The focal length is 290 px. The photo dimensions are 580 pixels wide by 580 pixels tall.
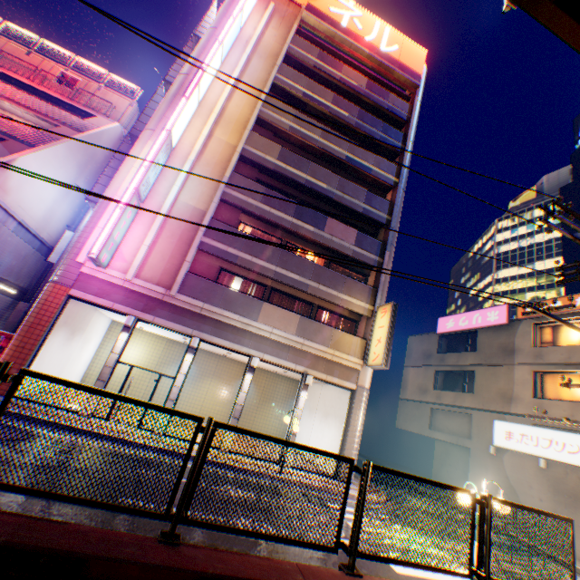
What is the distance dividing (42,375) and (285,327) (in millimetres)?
11596

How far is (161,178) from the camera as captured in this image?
48.2 ft

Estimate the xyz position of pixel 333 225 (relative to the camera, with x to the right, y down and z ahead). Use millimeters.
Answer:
(2544, -3830, 17141)

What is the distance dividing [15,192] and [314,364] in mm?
16573

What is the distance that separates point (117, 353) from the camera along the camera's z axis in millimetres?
12227

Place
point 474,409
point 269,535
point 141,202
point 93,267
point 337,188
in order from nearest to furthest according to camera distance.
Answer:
point 269,535 → point 93,267 → point 141,202 → point 337,188 → point 474,409

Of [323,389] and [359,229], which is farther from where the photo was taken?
[359,229]

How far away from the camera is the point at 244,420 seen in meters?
20.0

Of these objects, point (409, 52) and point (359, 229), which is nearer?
point (359, 229)

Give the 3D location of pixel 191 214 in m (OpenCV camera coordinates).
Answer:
(-4.99, -3.84, 14.73)

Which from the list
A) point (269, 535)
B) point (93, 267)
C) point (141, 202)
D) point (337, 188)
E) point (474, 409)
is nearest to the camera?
point (269, 535)

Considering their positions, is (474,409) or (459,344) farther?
(459,344)

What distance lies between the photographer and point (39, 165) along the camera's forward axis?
47.4ft

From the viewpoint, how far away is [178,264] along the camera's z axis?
13898 millimetres

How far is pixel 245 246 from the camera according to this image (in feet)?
49.3

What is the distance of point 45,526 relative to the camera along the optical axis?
283 cm

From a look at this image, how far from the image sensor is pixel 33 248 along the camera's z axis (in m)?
16.4

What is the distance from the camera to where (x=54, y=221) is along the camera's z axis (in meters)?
17.3

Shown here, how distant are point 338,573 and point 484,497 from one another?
2922 millimetres

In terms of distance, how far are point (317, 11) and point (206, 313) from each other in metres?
23.2

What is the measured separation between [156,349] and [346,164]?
17811mm

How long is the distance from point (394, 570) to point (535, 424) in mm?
14612

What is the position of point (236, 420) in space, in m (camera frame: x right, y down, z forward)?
(-2.42, 5.89, 13.04)
